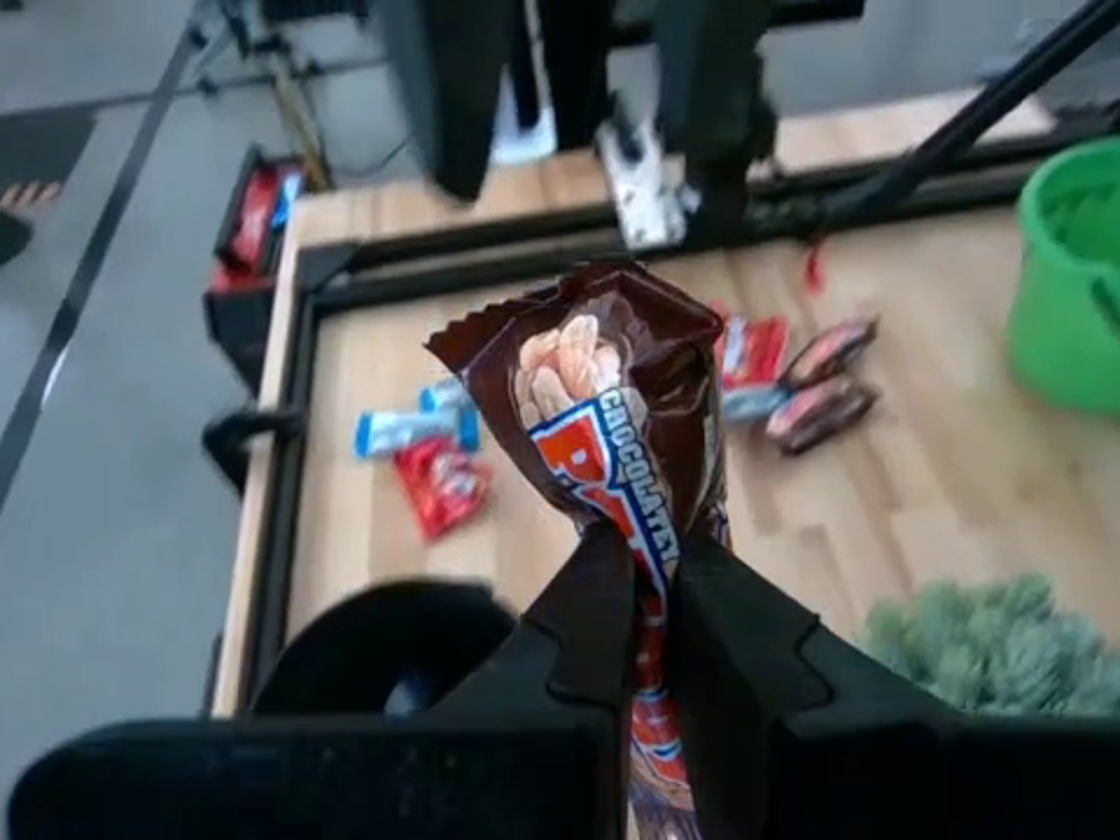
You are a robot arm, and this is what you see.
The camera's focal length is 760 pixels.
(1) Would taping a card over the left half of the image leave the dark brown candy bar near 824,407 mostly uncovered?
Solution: yes
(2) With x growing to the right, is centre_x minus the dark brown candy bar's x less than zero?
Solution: yes
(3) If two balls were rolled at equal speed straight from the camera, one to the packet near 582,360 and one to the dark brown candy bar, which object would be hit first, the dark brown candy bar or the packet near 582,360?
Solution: the packet
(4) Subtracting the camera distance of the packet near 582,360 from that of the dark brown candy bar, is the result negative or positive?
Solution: positive
